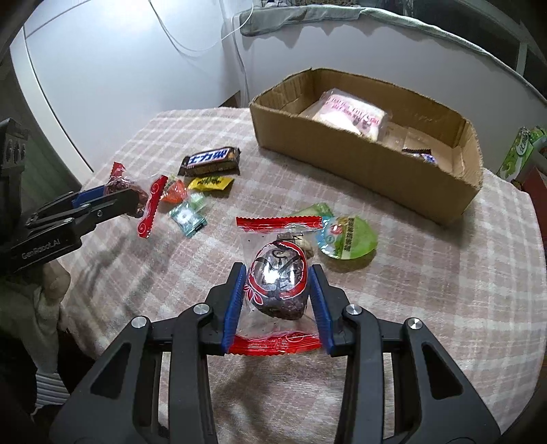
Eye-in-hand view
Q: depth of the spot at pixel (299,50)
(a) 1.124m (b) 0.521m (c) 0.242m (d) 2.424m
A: (b)
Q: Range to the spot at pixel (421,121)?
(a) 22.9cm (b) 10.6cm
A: (a)
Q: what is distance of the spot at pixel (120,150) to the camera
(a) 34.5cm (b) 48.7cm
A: (a)
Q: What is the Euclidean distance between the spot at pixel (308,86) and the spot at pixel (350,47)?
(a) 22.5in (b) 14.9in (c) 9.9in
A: (b)
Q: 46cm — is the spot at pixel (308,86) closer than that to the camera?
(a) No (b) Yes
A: (b)
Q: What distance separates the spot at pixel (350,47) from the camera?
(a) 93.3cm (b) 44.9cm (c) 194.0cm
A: (b)
